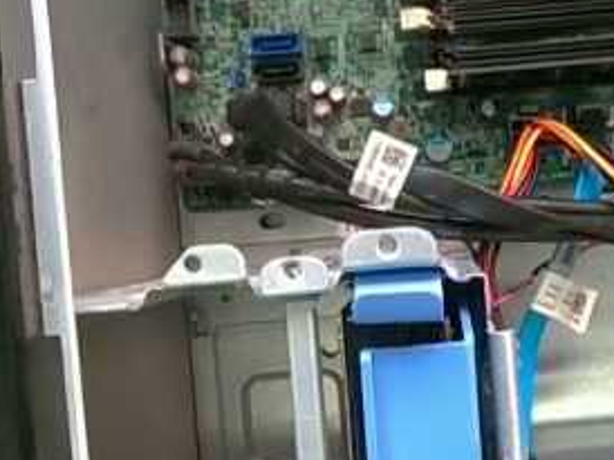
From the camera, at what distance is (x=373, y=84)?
30.3 cm

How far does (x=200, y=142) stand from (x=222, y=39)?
36 mm

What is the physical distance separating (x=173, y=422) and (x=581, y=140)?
15.8cm

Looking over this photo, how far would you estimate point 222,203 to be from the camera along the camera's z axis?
308mm

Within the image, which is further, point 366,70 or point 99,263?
point 366,70

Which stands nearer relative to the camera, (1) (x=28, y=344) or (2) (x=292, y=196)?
(1) (x=28, y=344)

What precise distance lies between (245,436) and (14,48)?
19.8cm

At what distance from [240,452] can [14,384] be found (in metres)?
0.180

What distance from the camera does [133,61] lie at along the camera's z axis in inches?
10.79

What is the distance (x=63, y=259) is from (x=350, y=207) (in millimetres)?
101

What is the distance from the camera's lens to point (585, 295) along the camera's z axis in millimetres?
251

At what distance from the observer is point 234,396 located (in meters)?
0.325

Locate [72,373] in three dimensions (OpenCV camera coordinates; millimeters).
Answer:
(-40, 25, 161)

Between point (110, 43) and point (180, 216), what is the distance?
0.255ft

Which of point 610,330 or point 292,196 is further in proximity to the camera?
point 610,330

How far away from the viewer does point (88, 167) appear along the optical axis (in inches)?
8.90

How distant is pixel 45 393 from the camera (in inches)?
6.27

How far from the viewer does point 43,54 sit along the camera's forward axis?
6.31 inches

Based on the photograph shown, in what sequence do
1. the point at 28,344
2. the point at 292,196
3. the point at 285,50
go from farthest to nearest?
the point at 285,50
the point at 292,196
the point at 28,344

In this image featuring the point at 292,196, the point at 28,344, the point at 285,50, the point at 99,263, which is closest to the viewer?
the point at 28,344

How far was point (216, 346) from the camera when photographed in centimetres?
32.6

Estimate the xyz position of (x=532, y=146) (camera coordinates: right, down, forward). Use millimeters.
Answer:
(69, -25, 265)

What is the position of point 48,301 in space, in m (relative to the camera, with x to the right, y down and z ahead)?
(-0.044, 0.012, 0.160)
